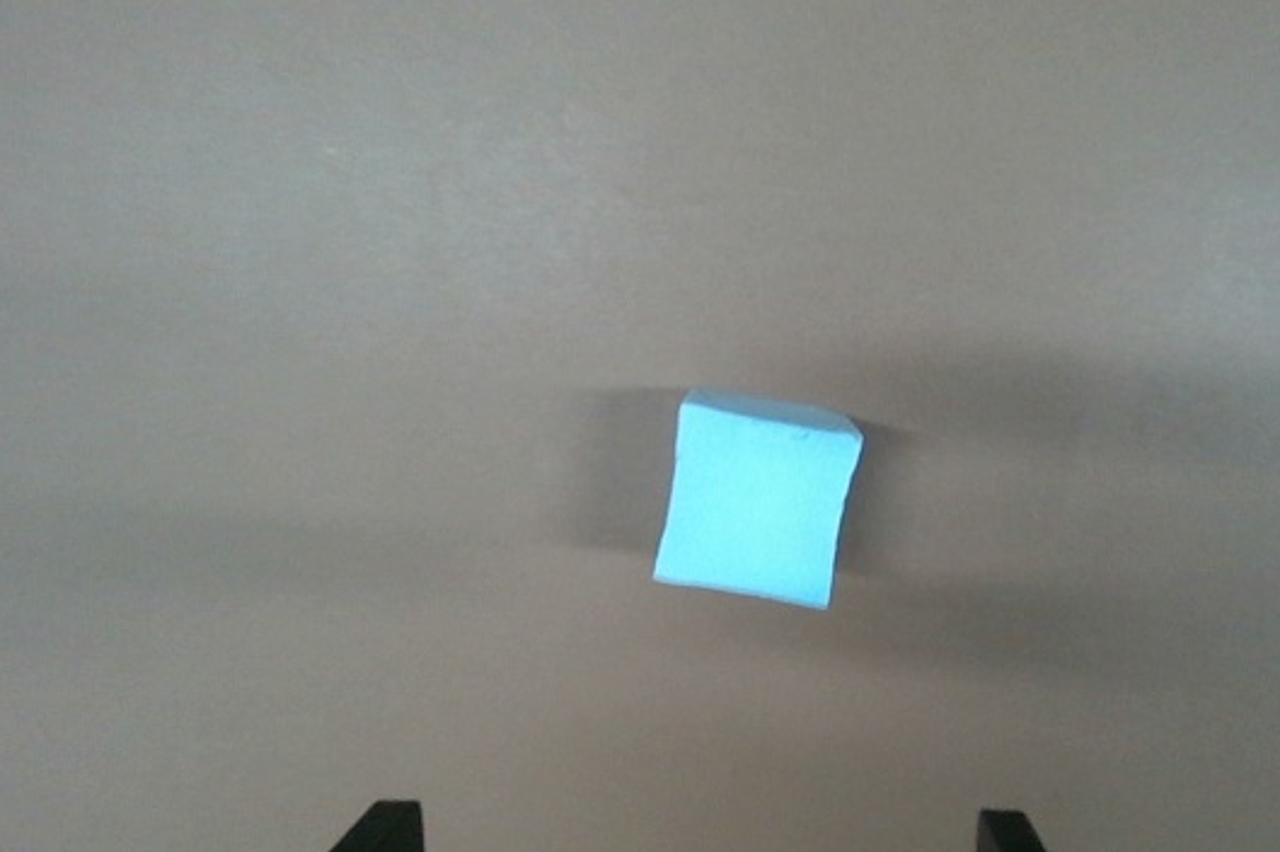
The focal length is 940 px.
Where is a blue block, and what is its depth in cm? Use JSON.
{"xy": [765, 468], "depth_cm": 30.0}
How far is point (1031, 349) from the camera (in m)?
0.354
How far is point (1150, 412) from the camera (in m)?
0.360
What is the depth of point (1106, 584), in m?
0.374
